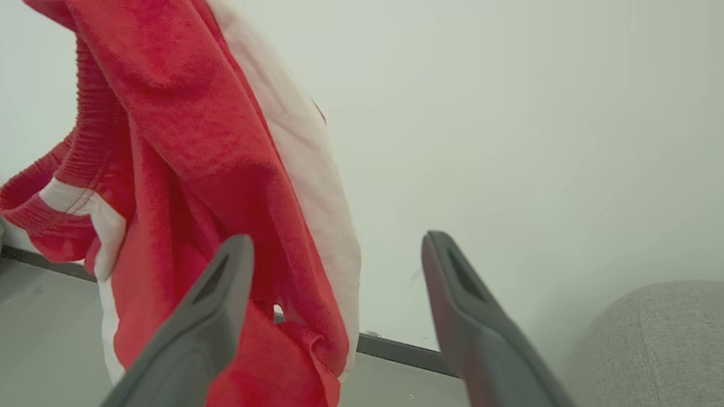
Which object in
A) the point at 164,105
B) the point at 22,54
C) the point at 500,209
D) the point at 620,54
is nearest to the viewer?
the point at 164,105

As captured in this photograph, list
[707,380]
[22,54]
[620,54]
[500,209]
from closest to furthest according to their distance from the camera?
1. [707,380]
2. [620,54]
3. [500,209]
4. [22,54]

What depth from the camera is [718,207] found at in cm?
46.3

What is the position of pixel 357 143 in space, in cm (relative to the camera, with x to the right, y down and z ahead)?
(-0.7, -7.7, 56.4)

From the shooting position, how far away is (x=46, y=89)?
0.71m

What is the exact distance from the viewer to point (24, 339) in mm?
811

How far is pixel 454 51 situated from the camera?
0.48 m

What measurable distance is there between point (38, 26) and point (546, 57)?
0.74 metres

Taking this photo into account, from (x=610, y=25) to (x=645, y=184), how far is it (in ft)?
0.55

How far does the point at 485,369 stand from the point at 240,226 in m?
0.11

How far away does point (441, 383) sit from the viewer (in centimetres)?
70.7

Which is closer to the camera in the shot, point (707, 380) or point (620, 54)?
point (707, 380)

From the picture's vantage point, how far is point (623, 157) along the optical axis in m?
0.47

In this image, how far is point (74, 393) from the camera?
0.69m

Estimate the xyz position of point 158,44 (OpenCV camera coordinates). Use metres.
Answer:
(-0.065, -0.052, 0.135)

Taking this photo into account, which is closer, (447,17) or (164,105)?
(164,105)

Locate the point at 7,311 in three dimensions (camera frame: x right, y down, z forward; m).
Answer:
(-0.825, 0.249, 0.893)

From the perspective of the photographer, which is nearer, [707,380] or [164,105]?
[164,105]

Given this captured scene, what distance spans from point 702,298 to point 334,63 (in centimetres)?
42.3

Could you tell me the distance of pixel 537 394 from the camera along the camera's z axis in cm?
6.7

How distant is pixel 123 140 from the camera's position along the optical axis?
0.509 ft

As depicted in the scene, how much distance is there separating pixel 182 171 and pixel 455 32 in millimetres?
395

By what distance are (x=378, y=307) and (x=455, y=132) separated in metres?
0.32
